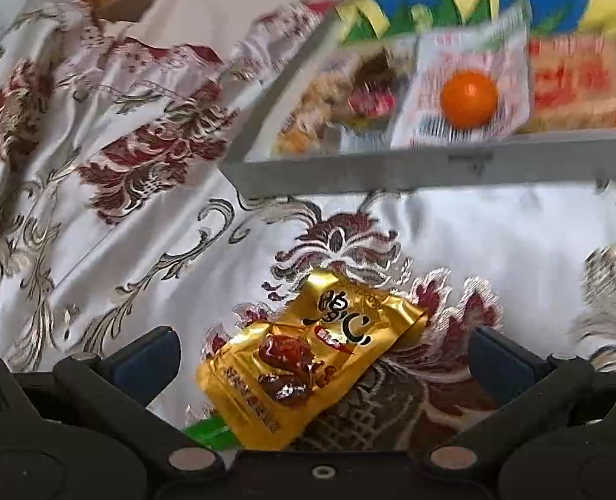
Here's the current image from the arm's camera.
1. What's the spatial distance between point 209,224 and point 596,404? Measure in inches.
That's roughly 11.4 in.
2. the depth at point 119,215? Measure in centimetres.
36.6 cm or so.
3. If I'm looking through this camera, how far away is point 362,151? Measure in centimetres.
Somewhere near 24.7 cm.
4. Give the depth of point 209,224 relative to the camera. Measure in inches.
It's about 12.9 in away.
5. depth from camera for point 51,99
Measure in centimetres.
About 50.1 cm.
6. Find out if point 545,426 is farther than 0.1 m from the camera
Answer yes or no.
no
